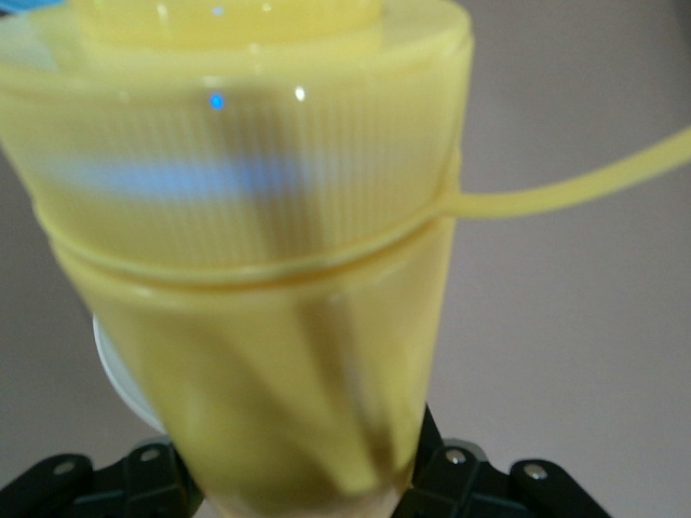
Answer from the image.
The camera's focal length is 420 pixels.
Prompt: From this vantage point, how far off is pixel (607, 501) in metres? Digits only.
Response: 0.411

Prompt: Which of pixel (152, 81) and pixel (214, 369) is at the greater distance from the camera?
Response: pixel (152, 81)

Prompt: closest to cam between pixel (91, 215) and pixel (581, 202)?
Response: pixel (91, 215)

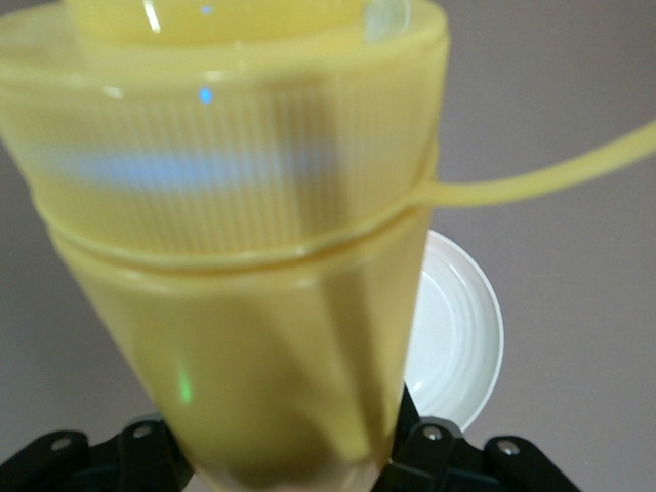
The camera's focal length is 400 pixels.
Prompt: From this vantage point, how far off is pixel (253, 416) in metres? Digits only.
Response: 0.089

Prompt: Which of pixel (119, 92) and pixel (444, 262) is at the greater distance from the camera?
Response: pixel (444, 262)

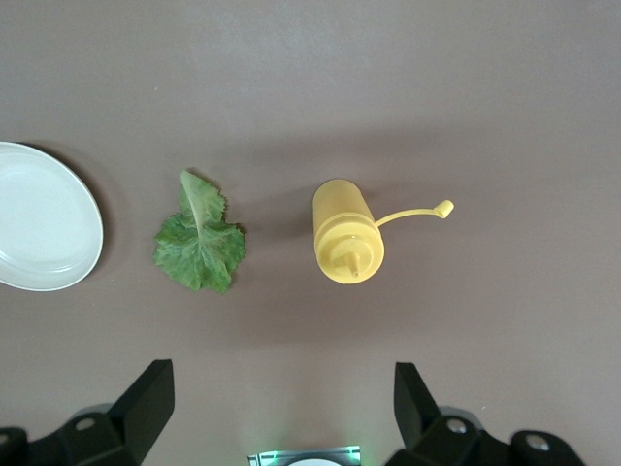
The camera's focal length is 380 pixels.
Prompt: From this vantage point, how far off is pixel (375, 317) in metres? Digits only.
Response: 0.557

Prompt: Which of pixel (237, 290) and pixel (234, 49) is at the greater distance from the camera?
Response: pixel (237, 290)

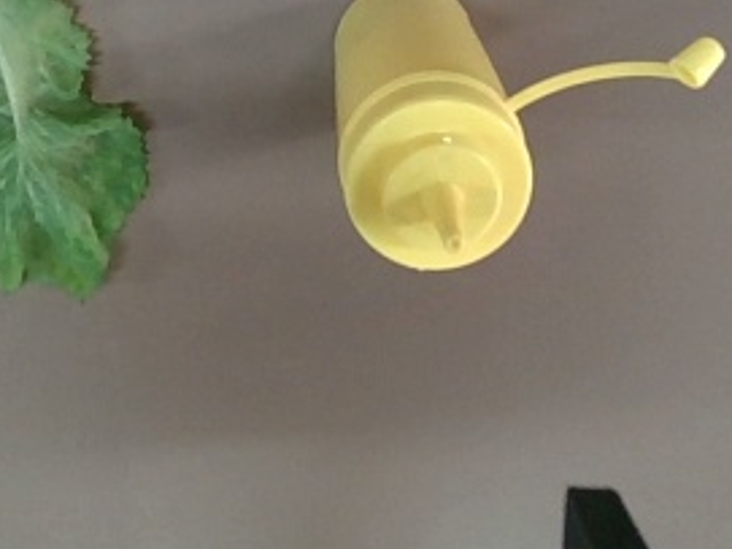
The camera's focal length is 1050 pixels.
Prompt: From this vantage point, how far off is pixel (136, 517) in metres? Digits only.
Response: 0.615

